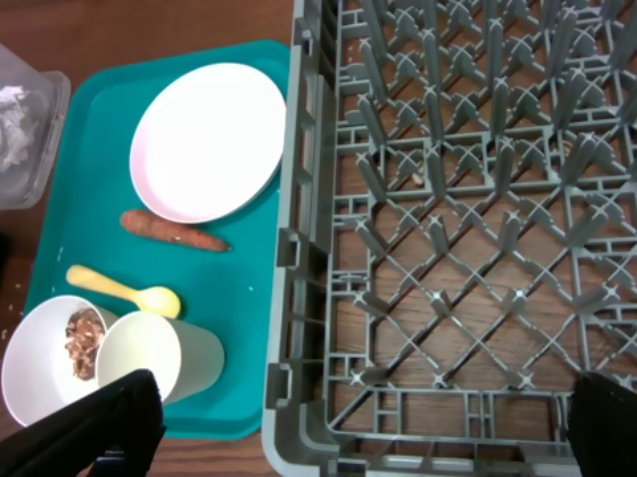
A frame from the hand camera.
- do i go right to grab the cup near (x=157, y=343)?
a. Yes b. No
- b
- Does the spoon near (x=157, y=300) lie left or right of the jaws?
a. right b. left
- b
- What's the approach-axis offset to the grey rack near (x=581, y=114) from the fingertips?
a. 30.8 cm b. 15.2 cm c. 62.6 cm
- a
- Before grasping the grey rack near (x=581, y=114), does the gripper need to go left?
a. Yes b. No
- b
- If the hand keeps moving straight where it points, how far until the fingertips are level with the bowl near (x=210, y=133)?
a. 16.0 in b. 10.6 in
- a
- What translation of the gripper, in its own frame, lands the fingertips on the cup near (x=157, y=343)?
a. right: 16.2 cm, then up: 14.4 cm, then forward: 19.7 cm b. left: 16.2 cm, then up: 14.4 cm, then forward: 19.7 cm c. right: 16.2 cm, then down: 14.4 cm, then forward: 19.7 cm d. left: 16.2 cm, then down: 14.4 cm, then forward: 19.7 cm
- d
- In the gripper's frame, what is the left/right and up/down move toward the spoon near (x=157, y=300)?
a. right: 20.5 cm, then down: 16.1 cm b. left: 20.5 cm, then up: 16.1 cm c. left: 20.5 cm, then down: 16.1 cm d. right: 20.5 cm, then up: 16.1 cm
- c
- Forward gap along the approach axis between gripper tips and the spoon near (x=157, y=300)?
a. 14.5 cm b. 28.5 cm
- b
